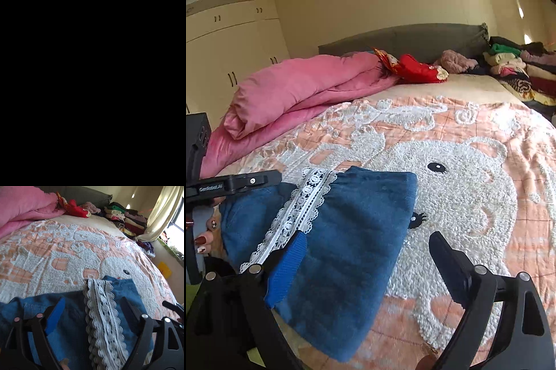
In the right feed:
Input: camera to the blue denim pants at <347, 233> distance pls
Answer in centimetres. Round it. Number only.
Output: 19
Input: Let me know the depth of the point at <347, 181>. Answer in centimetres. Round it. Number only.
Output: 24
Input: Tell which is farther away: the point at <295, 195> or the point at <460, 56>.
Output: point at <460, 56>
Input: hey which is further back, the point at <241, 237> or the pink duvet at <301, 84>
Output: pink duvet at <301, 84>
